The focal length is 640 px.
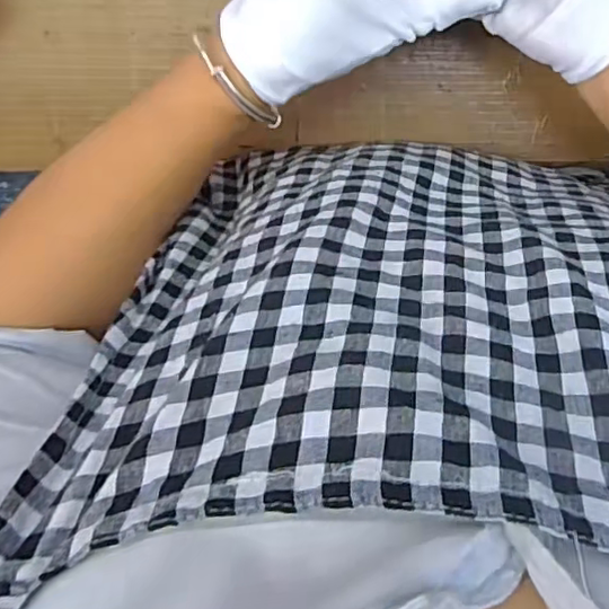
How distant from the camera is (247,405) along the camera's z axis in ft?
0.704

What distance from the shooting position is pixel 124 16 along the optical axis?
38.9cm

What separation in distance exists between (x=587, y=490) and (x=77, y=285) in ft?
0.831

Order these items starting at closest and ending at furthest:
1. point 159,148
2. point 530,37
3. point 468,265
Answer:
point 468,265, point 530,37, point 159,148

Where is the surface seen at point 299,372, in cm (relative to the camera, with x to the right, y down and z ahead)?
(0.1, 1.9, 21.2)

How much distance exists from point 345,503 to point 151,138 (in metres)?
0.210

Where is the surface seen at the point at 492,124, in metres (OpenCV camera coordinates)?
(0.122, -0.116, 0.386)

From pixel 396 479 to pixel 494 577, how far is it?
0.120 ft

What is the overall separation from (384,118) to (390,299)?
0.201 metres

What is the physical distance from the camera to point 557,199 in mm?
299

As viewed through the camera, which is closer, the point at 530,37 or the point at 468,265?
the point at 468,265

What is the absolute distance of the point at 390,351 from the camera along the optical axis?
0.695 feet

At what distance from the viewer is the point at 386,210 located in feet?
0.906

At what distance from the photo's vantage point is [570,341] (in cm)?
21.0

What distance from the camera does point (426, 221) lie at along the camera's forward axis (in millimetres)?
273

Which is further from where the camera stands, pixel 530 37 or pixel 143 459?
pixel 530 37

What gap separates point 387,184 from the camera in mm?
290

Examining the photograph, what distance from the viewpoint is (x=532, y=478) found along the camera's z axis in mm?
180

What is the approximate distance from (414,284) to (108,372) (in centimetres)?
12.1

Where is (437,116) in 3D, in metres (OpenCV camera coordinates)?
(0.085, -0.121, 0.389)

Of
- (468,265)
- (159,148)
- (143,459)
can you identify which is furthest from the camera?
(159,148)

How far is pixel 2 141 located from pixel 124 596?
1.075 ft
